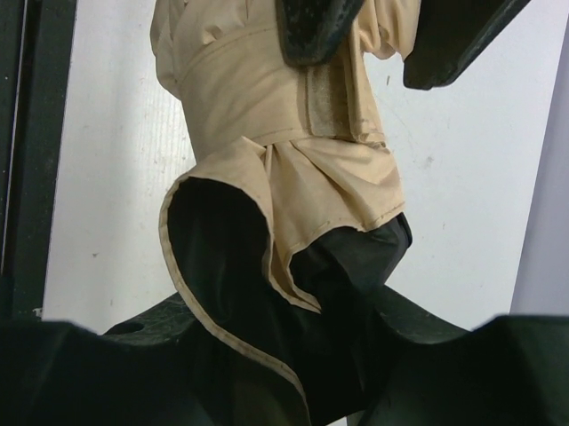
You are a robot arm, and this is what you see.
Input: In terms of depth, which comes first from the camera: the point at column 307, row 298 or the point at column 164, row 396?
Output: the point at column 164, row 396
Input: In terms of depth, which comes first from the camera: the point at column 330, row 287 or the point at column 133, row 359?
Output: the point at column 133, row 359
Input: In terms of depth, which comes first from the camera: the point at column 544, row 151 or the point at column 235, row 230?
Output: the point at column 235, row 230
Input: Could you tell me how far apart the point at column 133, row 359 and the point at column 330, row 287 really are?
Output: about 1.8 inches
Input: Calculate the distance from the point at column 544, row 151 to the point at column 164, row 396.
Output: about 30.0 inches
